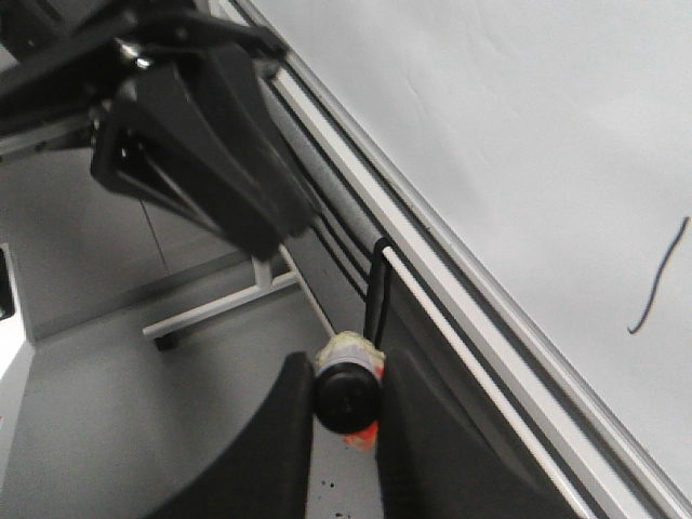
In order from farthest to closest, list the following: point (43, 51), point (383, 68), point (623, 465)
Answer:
1. point (383, 68)
2. point (623, 465)
3. point (43, 51)

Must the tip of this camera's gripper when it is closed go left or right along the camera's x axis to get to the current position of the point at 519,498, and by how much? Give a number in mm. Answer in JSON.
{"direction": "right", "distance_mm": 19}

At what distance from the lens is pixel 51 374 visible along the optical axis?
1.236m

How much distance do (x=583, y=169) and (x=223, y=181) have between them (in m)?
0.179

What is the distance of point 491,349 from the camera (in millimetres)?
396

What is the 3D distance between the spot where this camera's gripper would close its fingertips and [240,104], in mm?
120

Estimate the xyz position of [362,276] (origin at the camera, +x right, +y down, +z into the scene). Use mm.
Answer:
(14, 32, 596)

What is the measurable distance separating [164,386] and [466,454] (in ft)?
4.179

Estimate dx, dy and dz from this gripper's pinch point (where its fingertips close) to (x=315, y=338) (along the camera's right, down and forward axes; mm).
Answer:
(-89, 195, 1209)

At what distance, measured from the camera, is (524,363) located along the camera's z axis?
1.252 feet

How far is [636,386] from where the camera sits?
285mm

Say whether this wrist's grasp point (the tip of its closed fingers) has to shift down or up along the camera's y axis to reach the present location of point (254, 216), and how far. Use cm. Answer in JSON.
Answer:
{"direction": "up", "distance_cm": 4.3}

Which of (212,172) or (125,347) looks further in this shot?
(125,347)

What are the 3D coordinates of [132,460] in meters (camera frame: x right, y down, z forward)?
(-0.456, 0.443, 1.117)

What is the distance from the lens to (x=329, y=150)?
55.2cm

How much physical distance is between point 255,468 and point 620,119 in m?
0.228

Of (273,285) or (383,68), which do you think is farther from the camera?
(273,285)

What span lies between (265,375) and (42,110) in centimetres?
115.3

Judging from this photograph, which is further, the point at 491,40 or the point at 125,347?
the point at 125,347

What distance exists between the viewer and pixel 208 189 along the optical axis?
18.9 cm

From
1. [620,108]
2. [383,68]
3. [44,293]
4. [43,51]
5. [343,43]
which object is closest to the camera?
[43,51]

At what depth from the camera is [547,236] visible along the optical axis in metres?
0.304

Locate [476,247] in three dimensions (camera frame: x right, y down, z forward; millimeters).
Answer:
(89, -1, 373)

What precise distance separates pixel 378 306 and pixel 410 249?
7.13 inches

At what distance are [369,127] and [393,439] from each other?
0.395m

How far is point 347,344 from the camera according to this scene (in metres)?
0.124

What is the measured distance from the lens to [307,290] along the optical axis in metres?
0.853
